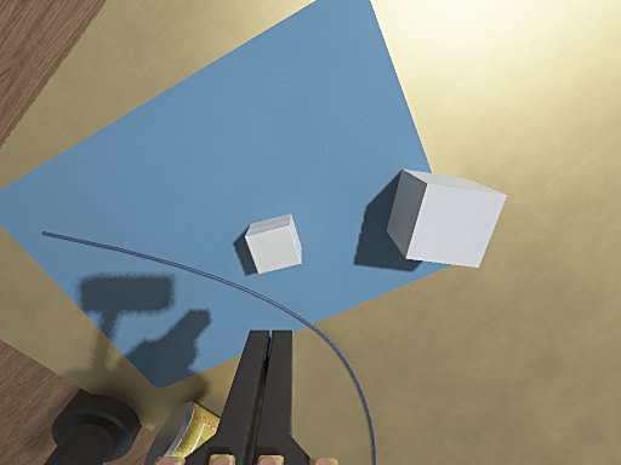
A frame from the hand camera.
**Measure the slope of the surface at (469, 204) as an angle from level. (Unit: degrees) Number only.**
0

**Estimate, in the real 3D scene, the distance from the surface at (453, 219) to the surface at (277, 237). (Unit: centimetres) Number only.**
13

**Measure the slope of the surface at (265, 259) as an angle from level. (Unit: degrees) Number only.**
0

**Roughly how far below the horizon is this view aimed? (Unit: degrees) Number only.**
68

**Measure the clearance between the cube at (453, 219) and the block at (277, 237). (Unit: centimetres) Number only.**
8

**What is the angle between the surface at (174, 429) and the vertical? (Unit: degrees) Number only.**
1

